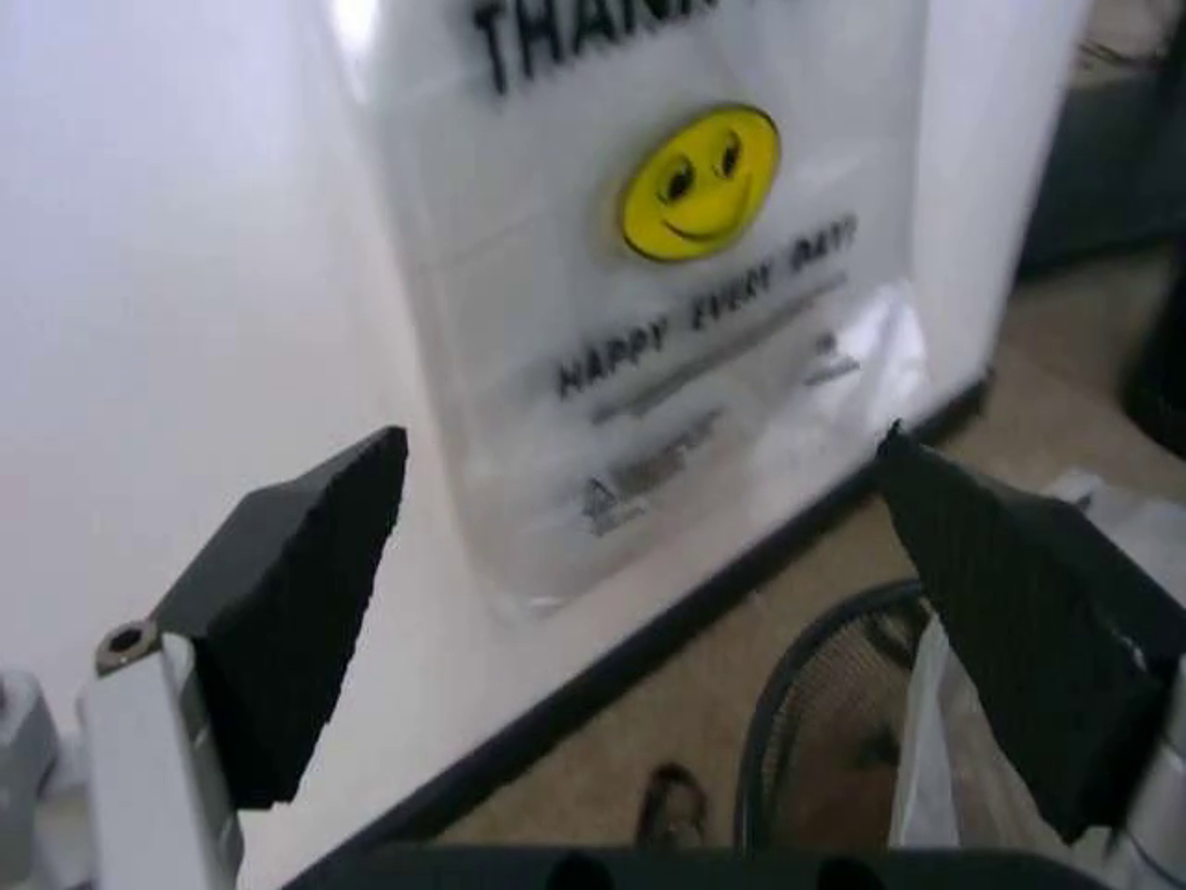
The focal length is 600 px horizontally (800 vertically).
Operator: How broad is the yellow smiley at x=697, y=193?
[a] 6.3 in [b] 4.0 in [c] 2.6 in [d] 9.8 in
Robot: c
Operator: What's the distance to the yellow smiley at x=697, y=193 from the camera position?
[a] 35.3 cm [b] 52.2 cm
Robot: a
